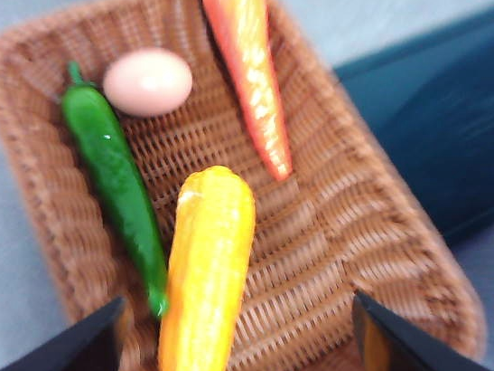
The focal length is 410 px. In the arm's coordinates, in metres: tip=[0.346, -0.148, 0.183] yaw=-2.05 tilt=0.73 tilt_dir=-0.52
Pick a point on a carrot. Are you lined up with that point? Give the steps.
Carrot: pixel (253, 81)
Spot straight below the gripper: (235, 335)
Gap right in the picture ~ 0.010 m
Gap up in the picture ~ 0.160 m
Picture right, in the arm's axes = (cos(yaw), sin(yaw)) = (cos(-2.05), sin(-2.05)) = (-0.461, -0.887)
Picture up, in the arm's axes = (-sin(yaw), cos(yaw)) = (0.887, -0.461)
Move = gap right * picture right + gap up * picture up = 0.010 * (-0.461, -0.887) + 0.160 * (0.887, -0.461) = (0.137, -0.083) m
Target = tip + move = (0.346, -0.148) + (0.137, -0.083) = (0.483, -0.231) m
Length of the move = sqrt(0.137**2 + (-0.083)**2) = 0.160 m
Lined up (within 0.02 m)? 0.160 >= 0.02, so no
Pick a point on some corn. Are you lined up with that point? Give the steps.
Corn: pixel (207, 285)
Spot straight below the gripper: (235, 335)
Gap right in the picture ~ -0.016 m
Gap up in the picture ~ 0.025 m
Picture right, in the arm's axes = (cos(yaw), sin(yaw)) = (cos(-2.05), sin(-2.05)) = (-0.461, -0.887)
Picture up, in the arm's axes = (-sin(yaw), cos(yaw)) = (0.887, -0.461)
Move = gap right * picture right + gap up * picture up = -0.016 * (-0.461, -0.887) + 0.025 * (0.887, -0.461) = (0.030, 0.003) m
Target = tip + move = (0.346, -0.148) + (0.030, 0.003) = (0.376, -0.145) m
Length of the move = sqrt(0.030**2 + 0.003**2) = 0.030 m
Lined up (within 0.02 m)? 0.030 >= 0.02, so no
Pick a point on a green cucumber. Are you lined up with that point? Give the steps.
Green cucumber: pixel (116, 179)
Spot straight below the gripper: (235, 335)
Gap right in the picture ~ -0.075 m
Gap up in the picture ~ 0.093 m
Picture right, in the arm's axes = (cos(yaw), sin(yaw)) = (cos(-2.05), sin(-2.05)) = (-0.461, -0.887)
Picture up, in the arm's axes = (-sin(yaw), cos(yaw)) = (0.887, -0.461)
Move = gap right * picture right + gap up * picture up = -0.075 * (-0.461, -0.887) + 0.093 * (0.887, -0.461) = (0.117, 0.024) m
Target = tip + move = (0.346, -0.148) + (0.117, 0.024) = (0.463, -0.124) m
Length of the move = sqrt(0.117**2 + 0.024**2) = 0.119 m
Lined up (within 0.02 m)? 0.119 >= 0.02, so no
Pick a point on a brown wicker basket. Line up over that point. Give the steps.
Brown wicker basket: pixel (379, 225)
Spot straight below the gripper: (235, 335)
Gap right in the picture ~ 0.088 m
Gap up in the picture ~ 0.065 m
Picture right, in the arm's axes = (cos(yaw), sin(yaw)) = (cos(-2.05), sin(-2.05)) = (-0.461, -0.887)
Picture up, in the arm's axes = (-sin(yaw), cos(yaw)) = (0.887, -0.461)
Move = gap right * picture right + gap up * picture up = 0.088 * (-0.461, -0.887) + 0.065 * (0.887, -0.461) = (0.017, -0.108) m
Target = tip + move = (0.346, -0.148) + (0.017, -0.108) = (0.363, -0.256) m
Length of the move = sqrt(0.017**2 + (-0.108)**2) = 0.109 m
Lined up already (within 0.02 m)? 0.109 >= 0.02, so no
